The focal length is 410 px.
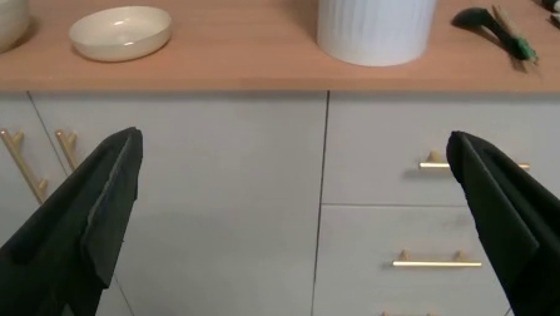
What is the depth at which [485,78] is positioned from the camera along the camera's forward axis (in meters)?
0.491

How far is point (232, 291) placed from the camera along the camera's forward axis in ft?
2.969

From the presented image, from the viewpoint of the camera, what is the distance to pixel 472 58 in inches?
20.49

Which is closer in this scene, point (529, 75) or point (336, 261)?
point (529, 75)

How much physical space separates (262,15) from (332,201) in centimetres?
31.5

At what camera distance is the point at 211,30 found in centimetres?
58.5

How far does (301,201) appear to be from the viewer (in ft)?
2.216

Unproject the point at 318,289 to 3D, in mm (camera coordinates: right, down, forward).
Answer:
(85, 281, 880)

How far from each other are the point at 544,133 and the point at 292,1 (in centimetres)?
41.6

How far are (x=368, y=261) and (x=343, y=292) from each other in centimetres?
13.2

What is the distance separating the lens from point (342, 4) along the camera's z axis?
474mm

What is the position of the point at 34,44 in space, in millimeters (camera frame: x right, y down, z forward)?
(-355, -165, 575)

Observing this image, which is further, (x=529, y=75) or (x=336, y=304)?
(x=336, y=304)

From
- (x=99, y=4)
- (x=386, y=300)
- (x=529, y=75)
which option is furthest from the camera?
(x=386, y=300)

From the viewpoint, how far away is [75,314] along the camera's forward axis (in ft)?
0.269

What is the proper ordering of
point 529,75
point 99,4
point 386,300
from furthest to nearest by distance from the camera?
point 386,300 → point 99,4 → point 529,75

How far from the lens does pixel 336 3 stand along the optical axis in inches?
18.92

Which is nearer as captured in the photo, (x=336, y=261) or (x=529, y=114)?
(x=529, y=114)

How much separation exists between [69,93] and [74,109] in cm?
2.8

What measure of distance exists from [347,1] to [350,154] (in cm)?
22.2

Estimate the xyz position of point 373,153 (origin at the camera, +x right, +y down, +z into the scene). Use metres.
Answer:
(0.138, -0.007, 0.599)

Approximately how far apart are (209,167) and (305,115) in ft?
0.574

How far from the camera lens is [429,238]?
739 mm
